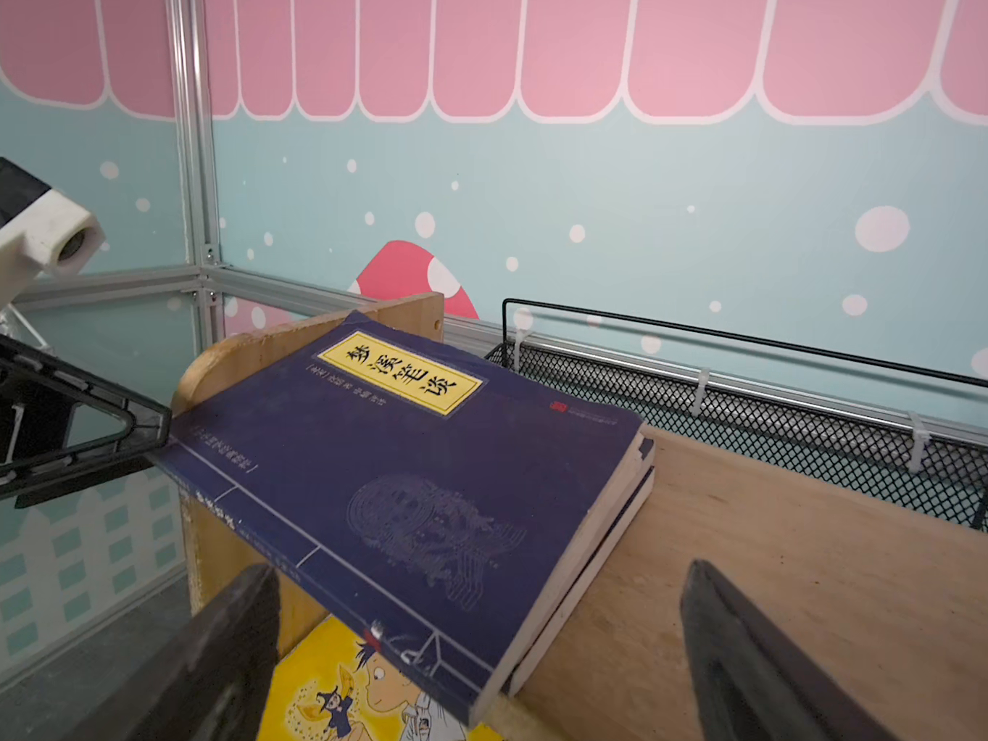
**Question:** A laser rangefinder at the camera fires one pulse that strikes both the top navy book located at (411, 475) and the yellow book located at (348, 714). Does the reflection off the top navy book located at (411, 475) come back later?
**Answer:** No

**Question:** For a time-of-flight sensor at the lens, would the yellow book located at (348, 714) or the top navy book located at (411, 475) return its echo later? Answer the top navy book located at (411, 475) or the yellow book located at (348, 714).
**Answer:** The yellow book

